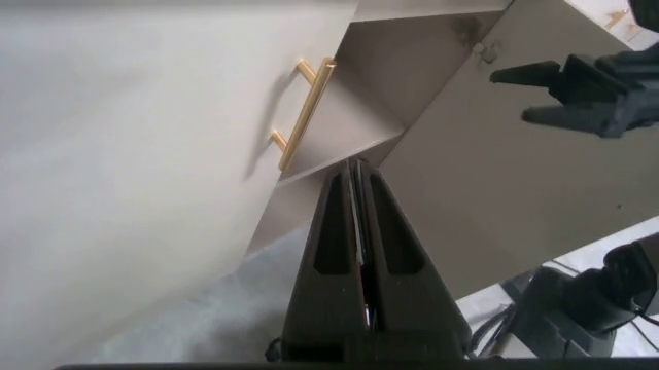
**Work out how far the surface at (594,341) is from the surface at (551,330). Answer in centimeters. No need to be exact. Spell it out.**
Six centimetres.

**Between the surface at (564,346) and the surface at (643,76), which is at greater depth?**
The surface at (564,346).

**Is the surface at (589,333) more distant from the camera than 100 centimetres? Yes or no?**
No.

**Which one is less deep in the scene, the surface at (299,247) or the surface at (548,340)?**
The surface at (548,340).

